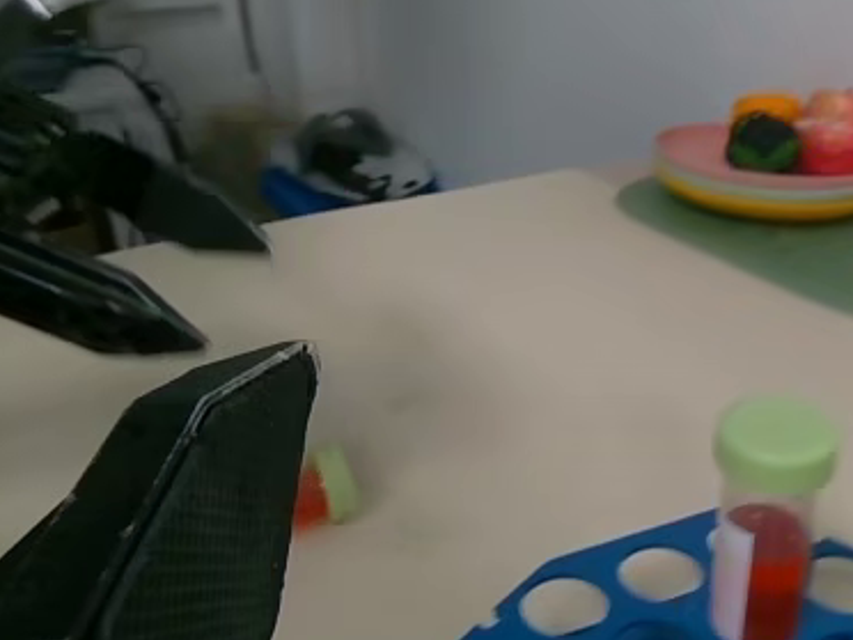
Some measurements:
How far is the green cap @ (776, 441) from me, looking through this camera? about 9.9 inches
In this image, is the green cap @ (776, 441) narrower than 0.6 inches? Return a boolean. false
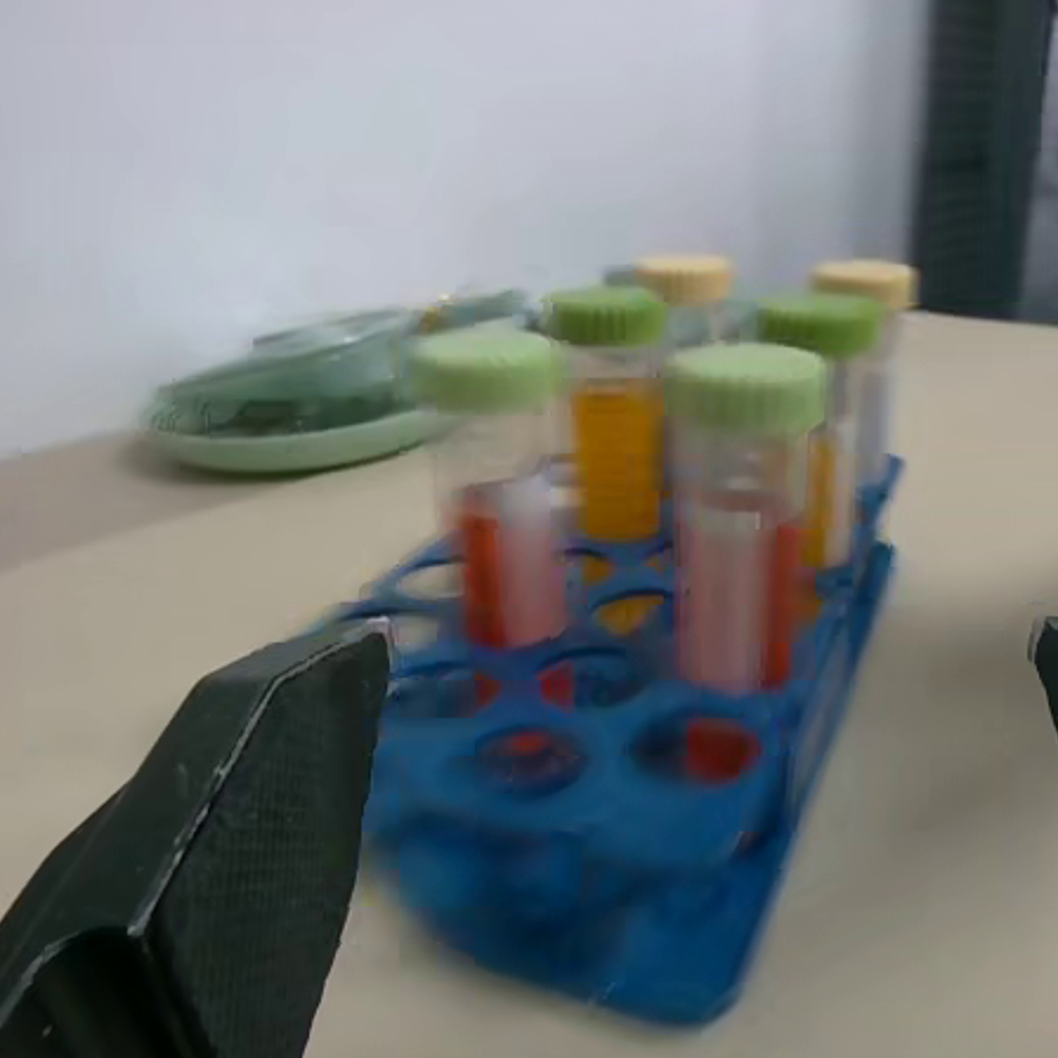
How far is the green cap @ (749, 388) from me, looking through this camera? about 7.4 inches
